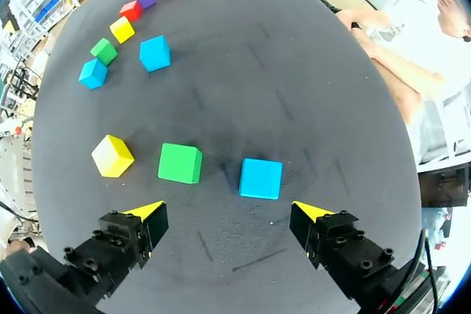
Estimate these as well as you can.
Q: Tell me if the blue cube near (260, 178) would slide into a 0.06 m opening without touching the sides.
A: yes
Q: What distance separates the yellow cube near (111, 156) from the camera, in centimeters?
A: 13.0 cm
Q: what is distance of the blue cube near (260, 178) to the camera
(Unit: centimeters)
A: 13.0 cm
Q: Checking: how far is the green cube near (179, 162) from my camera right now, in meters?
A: 0.131 m
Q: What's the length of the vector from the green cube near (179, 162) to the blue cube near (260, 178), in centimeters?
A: 6.4 cm
